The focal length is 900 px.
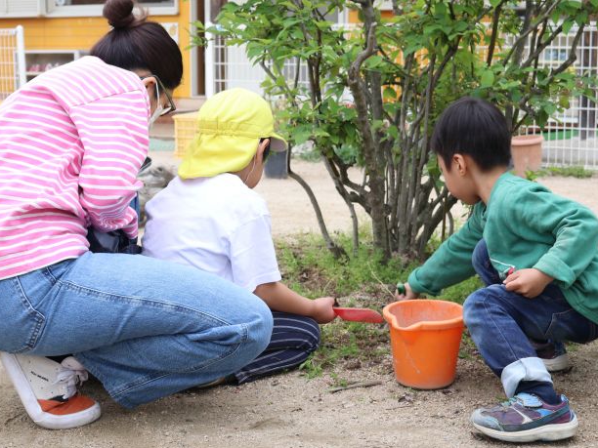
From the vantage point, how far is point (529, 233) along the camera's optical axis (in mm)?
2566

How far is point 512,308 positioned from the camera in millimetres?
2543

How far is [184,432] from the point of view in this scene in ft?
8.05

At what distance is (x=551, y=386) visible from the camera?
93.0 inches

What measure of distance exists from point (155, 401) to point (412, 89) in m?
1.64

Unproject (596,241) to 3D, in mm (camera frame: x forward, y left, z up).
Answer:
(2482, -837, -50)

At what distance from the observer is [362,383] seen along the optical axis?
280 cm

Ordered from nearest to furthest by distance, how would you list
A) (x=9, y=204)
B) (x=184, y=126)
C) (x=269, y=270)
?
(x=9, y=204)
(x=269, y=270)
(x=184, y=126)

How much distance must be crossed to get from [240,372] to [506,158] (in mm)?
1058

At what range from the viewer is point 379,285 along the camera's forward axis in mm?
3625

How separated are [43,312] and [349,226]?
2.97 m

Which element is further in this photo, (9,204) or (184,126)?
(184,126)

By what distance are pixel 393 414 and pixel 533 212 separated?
0.70 metres

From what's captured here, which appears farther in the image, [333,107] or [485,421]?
[333,107]

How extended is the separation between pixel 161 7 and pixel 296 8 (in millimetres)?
8229

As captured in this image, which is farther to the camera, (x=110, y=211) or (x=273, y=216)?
(x=273, y=216)

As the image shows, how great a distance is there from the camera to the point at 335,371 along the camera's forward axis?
9.56 ft

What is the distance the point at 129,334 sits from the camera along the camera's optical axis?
235 centimetres

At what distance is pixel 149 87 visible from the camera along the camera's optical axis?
268 cm

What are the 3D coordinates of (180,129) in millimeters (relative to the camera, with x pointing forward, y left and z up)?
(8036, 1041, 836)

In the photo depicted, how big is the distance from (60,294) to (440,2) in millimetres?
1615

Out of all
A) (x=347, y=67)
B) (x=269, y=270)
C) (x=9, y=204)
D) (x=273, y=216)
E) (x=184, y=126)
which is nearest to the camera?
(x=9, y=204)

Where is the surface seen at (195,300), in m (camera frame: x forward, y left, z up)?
(2.36, 0.27, -0.20)
